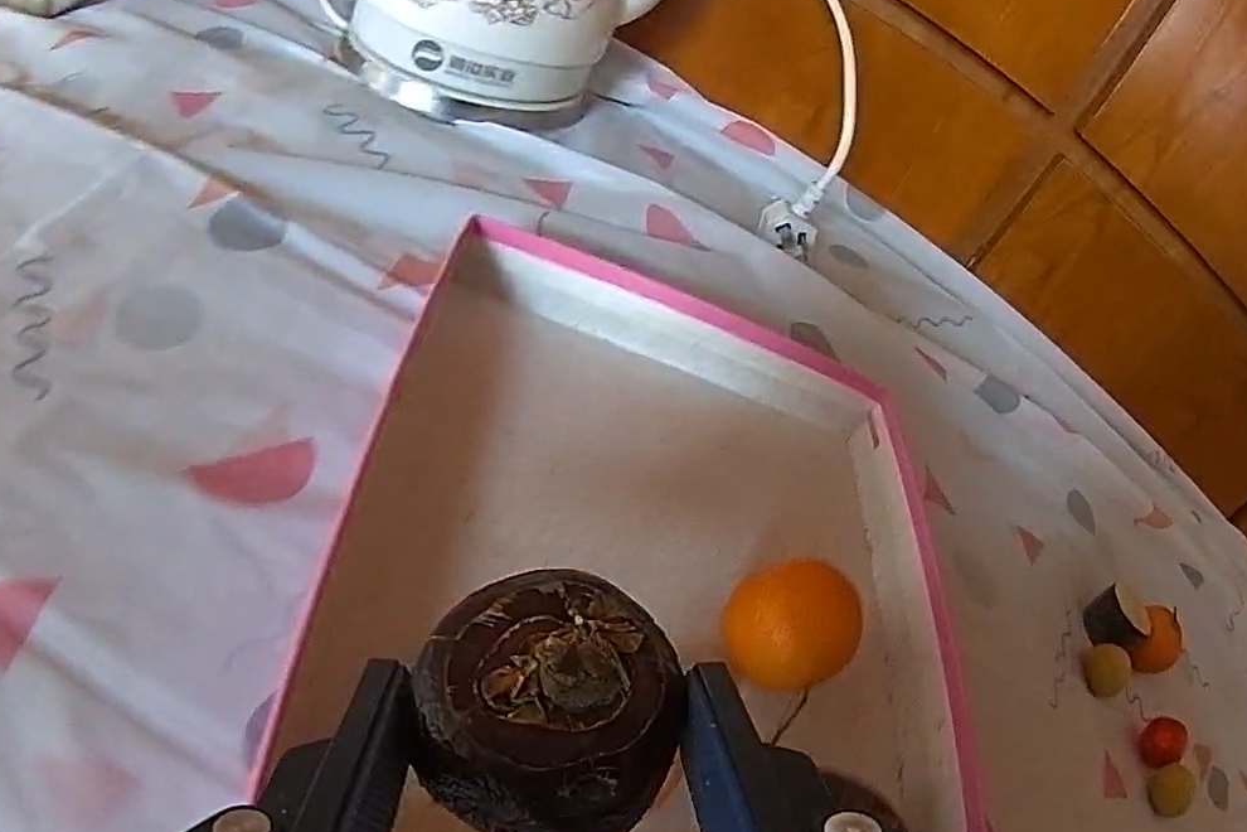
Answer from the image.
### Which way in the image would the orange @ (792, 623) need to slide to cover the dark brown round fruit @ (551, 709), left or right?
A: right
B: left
B: left

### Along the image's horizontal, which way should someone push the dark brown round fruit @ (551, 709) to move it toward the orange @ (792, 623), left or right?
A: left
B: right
B: right

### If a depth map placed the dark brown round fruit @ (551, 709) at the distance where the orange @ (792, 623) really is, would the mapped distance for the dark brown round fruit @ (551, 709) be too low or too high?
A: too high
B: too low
A: too high

